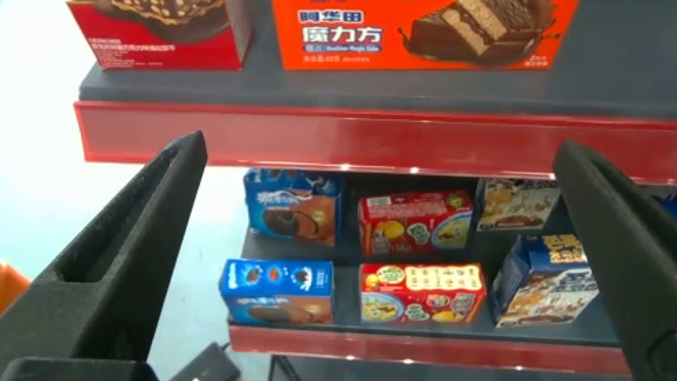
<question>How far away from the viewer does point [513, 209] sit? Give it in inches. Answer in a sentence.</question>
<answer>The scene depth at point [513, 209] is 24.0 inches.</answer>
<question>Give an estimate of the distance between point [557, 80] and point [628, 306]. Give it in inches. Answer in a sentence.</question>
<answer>A string stretched from point [557, 80] to point [628, 306] would measure 8.4 inches.</answer>
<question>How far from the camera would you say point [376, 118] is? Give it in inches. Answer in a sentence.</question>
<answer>The depth of point [376, 118] is 10.2 inches.</answer>
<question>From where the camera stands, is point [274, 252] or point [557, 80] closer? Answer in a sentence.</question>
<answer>When point [274, 252] and point [557, 80] are compared by distance to the camera, the closer is point [557, 80].</answer>
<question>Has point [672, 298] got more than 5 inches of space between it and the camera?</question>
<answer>Nope.</answer>
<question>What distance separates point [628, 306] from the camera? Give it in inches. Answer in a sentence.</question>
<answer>From the viewpoint of this photo, point [628, 306] is 3.7 inches away.</answer>
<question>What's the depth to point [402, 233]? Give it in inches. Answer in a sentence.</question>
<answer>The camera is separated from point [402, 233] by 23.7 inches.</answer>
